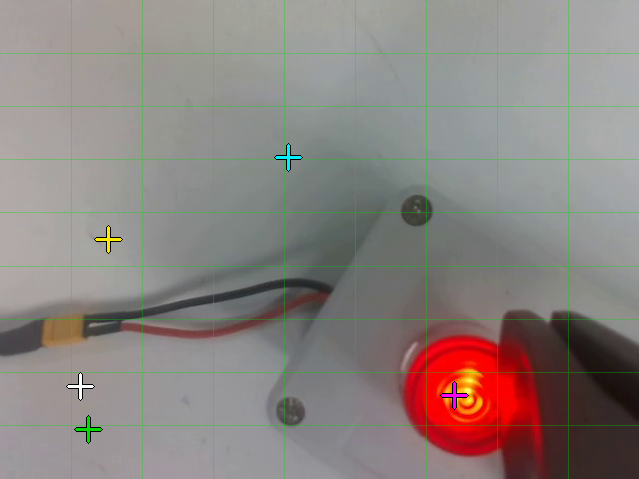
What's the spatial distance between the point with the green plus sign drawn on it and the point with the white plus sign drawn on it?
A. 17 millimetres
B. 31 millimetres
A. 17 millimetres
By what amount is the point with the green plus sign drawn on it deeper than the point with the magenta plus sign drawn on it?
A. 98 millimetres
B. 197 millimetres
A. 98 millimetres
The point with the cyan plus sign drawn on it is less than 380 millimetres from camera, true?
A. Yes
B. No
A. Yes
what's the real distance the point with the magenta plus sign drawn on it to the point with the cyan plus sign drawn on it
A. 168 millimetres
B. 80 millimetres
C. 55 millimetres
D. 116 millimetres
D. 116 millimetres
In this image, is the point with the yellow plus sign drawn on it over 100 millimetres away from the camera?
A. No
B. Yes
B. Yes
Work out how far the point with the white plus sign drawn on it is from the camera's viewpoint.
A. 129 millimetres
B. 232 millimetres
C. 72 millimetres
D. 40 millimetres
B. 232 millimetres
